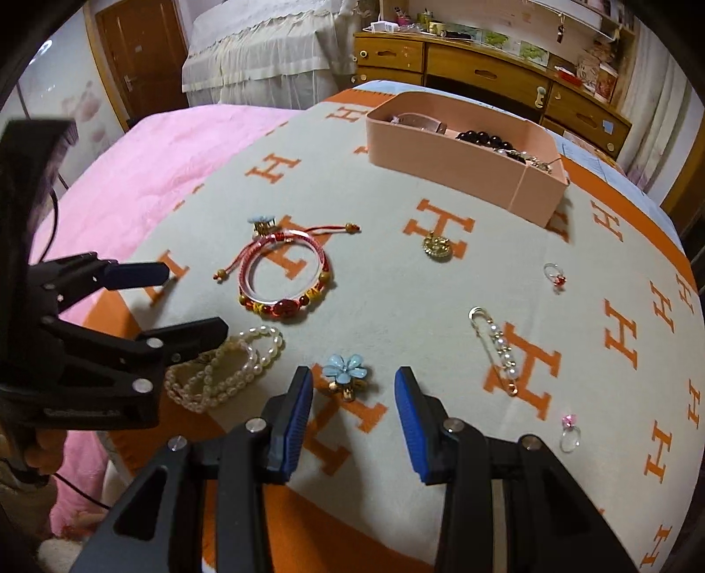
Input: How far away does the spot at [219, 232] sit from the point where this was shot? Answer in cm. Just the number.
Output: 20
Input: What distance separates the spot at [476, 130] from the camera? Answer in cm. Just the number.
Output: 24
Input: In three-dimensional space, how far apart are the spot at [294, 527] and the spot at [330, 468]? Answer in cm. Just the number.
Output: 4
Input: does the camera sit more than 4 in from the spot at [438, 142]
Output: Yes
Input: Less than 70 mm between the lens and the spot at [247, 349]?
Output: No
